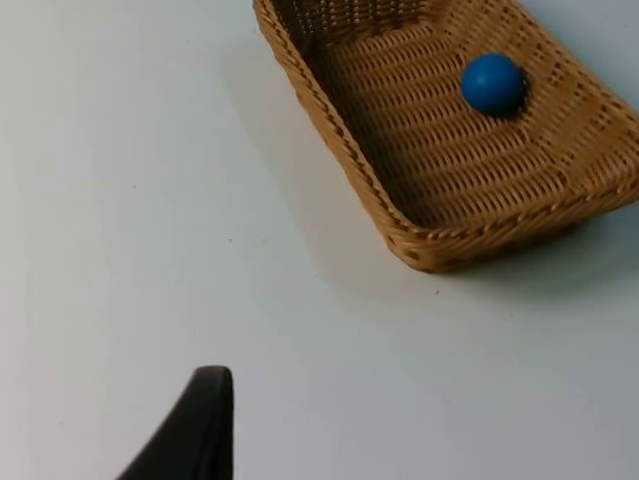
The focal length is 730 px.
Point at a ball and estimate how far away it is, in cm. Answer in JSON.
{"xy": [492, 83], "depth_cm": 56.2}
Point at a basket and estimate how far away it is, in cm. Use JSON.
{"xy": [329, 123], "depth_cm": 48.8}
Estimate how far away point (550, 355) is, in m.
0.437
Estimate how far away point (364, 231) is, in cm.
50.1
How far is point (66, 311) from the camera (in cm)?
46.0
